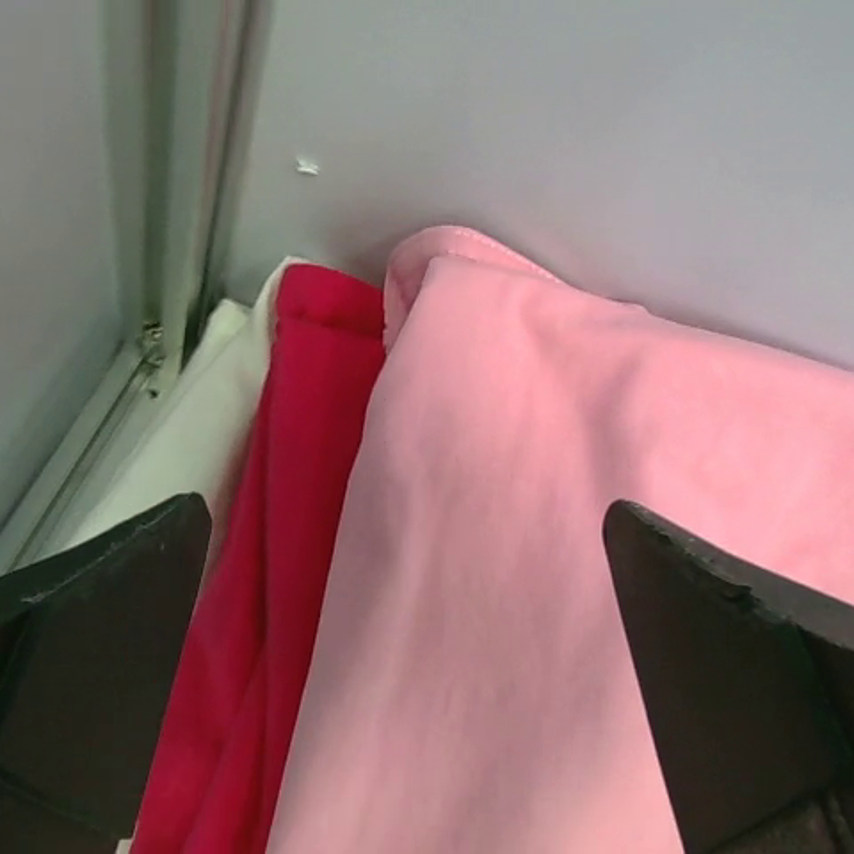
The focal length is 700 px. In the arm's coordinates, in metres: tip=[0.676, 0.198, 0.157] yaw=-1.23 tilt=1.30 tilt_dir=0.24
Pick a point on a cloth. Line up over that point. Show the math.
Cloth: pixel (474, 719)
Where the gripper would land: (359, 560)
Gap right in the image ≈ 0.033 m
Gap up in the image ≈ -0.038 m
Image right, in the arm's axes = (cos(yaw), sin(yaw)) = (cos(-1.23), sin(-1.23)) = (0.334, -0.942)
Image up, in the arm's axes = (-sin(yaw), cos(yaw)) = (0.942, 0.334)
Move = gap right · image right + gap up · image up = 0.033 · (0.334, -0.942) + (-0.038) · (0.942, 0.334) = (-0.025, -0.044) m
Goal = tip + move = (0.676, 0.198) + (-0.025, -0.044) = (0.651, 0.154) m
Distance to move = √((-0.025)² + (-0.044)²) = 0.051 m
Lined up before the move (within 0.02 m)? 0.051 ≥ 0.02, so no
